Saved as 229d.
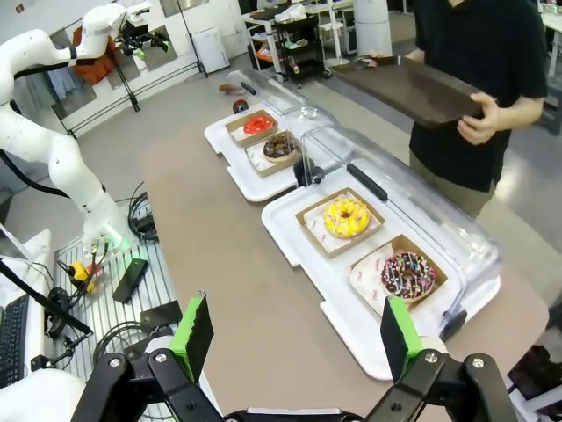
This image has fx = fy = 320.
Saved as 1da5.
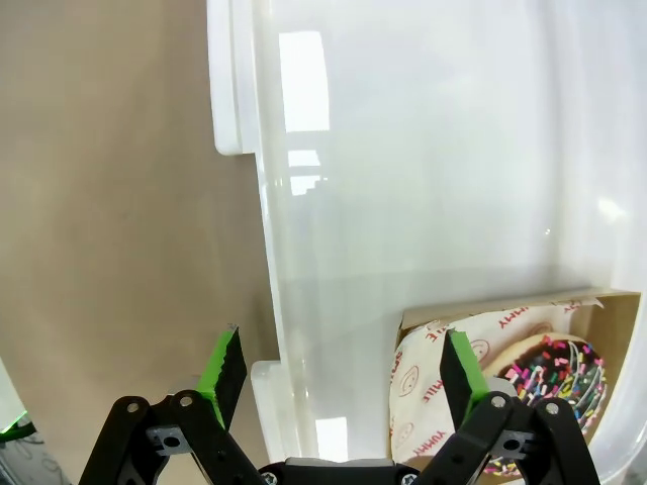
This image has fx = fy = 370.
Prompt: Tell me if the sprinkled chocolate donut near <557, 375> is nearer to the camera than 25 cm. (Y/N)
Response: Y

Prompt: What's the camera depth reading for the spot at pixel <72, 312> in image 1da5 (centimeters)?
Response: From where the picture was taken, the spot at pixel <72, 312> in image 1da5 is about 19.4 cm away.

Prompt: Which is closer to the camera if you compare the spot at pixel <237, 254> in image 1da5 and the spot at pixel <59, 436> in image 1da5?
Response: Comparing the spot at pixel <237, 254> in image 1da5 with the spot at pixel <59, 436> in image 1da5, the nearer to the camera is the spot at pixel <237, 254> in image 1da5.

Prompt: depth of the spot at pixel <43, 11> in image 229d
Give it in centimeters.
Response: From where the picture was taken, the spot at pixel <43, 11> in image 229d is about 236.9 cm away.

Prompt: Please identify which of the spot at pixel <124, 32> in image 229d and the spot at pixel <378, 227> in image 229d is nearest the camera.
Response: Weighing the spot at pixel <124, 32> in image 229d against the spot at pixel <378, 227> in image 229d for camera distance, the nearer is the spot at pixel <378, 227> in image 229d.

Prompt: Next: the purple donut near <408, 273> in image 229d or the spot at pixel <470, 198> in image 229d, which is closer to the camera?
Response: Of the spot at pixel <470, 198> in image 229d and the purple donut near <408, 273> in image 229d, the one nearer the lens is the purple donut near <408, 273> in image 229d.

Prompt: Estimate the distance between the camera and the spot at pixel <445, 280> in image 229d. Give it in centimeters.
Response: In camera coordinates, the spot at pixel <445, 280> in image 229d has a depth of 50.5 cm.

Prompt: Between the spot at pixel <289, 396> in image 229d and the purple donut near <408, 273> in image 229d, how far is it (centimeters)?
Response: distance from the purple donut near <408, 273> in image 229d to the spot at pixel <289, 396> in image 229d is roughly 29.2 cm

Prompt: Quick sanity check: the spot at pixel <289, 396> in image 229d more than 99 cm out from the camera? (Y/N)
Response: N

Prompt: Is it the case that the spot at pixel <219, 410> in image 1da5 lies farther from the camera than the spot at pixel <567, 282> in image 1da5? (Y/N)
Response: N

